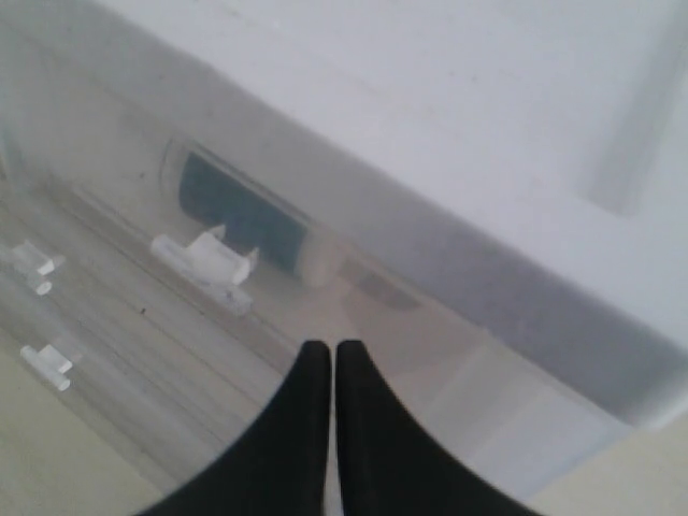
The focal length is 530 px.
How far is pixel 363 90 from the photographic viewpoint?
9.0 centimetres

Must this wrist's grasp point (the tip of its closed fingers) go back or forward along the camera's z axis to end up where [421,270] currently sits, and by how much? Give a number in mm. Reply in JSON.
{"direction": "back", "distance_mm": 38}

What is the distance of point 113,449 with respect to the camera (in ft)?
0.814

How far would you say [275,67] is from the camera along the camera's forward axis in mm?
90

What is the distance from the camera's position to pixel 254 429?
8.0cm

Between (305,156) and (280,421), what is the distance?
1.64 inches

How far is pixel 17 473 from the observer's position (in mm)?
234

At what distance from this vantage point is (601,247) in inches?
2.87

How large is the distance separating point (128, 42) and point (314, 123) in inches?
1.59

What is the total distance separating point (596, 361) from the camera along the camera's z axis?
0.071m

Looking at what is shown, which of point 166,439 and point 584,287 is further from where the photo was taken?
point 166,439

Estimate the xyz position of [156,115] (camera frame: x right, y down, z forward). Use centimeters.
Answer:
(-3.6, -2.3, 10.2)

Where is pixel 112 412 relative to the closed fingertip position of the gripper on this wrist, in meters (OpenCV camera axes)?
(-0.108, 0.052, 0.133)

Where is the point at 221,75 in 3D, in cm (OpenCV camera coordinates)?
(-2.0, -2.6, 8.8)

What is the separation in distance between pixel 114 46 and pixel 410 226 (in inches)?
2.56

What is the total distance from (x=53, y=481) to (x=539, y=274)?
247 millimetres

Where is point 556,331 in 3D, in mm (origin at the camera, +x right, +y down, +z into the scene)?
(29, 13, 73)

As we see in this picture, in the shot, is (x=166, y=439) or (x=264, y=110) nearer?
(x=264, y=110)

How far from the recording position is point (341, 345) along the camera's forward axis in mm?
113

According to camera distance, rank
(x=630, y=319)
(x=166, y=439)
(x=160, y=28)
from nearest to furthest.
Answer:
(x=630, y=319), (x=160, y=28), (x=166, y=439)

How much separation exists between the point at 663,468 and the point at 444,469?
309mm

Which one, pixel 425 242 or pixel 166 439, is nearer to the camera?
pixel 425 242

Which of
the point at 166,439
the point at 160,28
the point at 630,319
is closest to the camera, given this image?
the point at 630,319

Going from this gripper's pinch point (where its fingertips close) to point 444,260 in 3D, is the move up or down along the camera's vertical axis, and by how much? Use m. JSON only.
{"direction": "up", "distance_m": 0.028}

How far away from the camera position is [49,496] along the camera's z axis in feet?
0.759

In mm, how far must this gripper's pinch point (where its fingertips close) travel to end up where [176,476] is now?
165

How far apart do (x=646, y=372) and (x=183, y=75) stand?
8.4 cm
